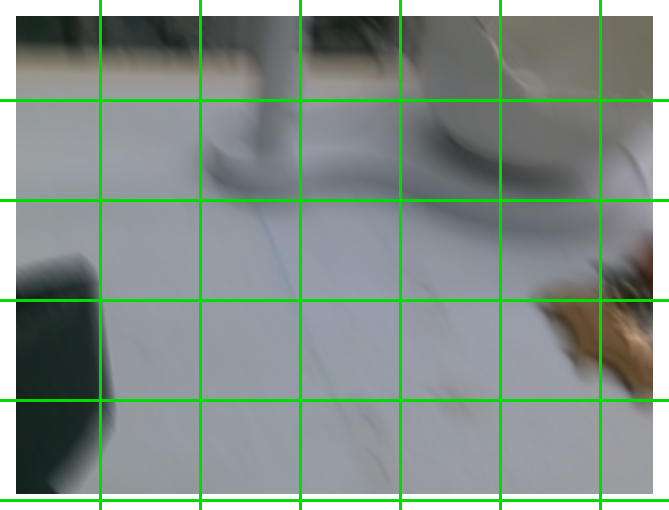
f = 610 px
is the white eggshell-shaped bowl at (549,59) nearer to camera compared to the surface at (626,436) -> no
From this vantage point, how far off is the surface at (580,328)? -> approx. 0.26 metres
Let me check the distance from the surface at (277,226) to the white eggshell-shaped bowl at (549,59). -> approx. 0.20 metres
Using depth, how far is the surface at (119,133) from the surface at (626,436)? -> approx. 0.27 metres
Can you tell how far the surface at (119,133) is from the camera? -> approx. 0.32 metres
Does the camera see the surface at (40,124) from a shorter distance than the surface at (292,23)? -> no
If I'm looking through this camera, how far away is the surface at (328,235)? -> approx. 0.28 metres
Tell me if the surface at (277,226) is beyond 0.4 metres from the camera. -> no
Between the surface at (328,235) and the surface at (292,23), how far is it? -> approx. 0.09 metres
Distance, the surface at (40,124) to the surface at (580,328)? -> approx. 0.28 metres
